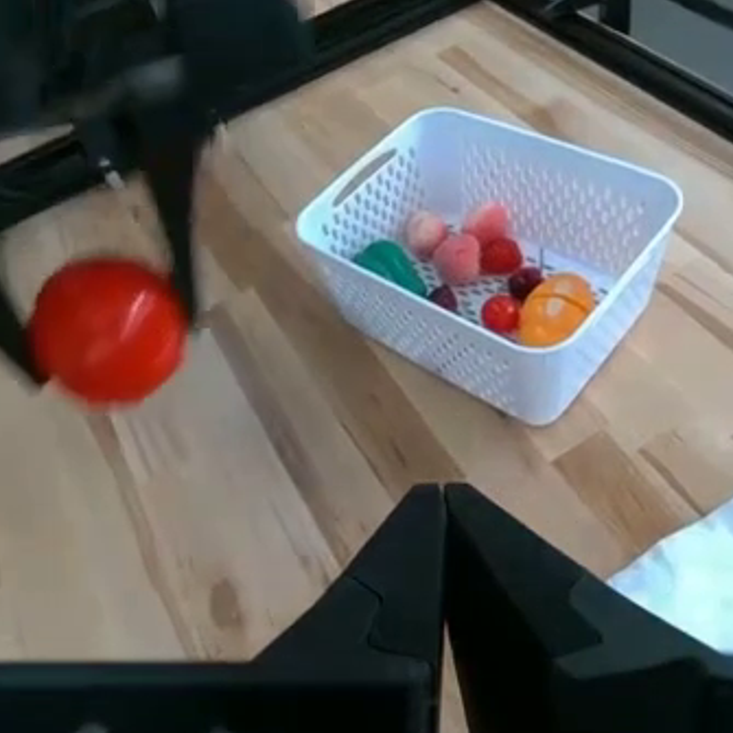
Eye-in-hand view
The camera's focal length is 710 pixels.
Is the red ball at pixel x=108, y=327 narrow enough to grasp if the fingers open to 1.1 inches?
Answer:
no
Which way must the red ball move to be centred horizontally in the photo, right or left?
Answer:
right
